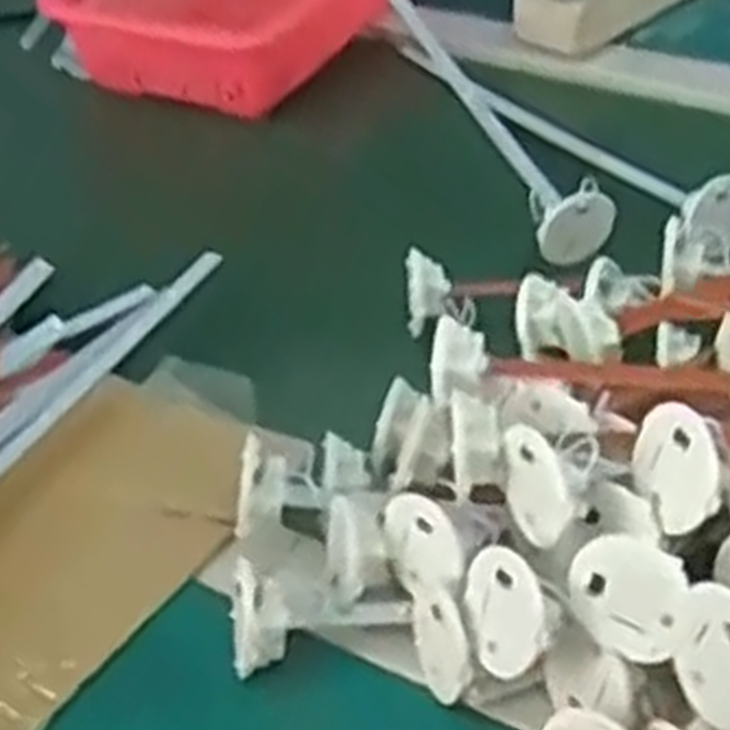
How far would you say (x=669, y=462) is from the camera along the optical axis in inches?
16.43

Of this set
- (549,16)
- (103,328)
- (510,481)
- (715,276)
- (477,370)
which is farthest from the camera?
(549,16)

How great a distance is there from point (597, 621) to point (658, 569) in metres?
0.029

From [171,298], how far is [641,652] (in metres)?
0.319

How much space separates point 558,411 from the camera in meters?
0.458

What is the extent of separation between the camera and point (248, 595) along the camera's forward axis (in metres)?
0.440

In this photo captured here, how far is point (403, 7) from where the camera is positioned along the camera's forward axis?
803mm

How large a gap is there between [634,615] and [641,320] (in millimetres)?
191

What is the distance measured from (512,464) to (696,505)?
0.199ft

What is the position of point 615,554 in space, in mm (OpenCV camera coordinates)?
(73, 55, 398)

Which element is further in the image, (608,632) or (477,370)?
(477,370)

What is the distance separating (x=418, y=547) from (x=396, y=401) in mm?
85

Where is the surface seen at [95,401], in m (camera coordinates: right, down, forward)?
(-0.114, 0.015, 0.577)

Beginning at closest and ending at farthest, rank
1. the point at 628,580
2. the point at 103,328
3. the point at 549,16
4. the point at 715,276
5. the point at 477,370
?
the point at 628,580, the point at 477,370, the point at 715,276, the point at 103,328, the point at 549,16

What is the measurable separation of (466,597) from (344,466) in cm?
9.5

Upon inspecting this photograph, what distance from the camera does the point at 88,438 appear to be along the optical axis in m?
0.562

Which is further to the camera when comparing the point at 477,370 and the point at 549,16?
the point at 549,16

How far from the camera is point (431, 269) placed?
0.608 metres

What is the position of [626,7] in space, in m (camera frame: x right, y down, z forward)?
(0.164, -0.225, 0.854)

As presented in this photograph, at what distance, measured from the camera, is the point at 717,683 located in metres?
0.367

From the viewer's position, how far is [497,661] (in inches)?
16.40

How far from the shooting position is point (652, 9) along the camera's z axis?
2.846 feet
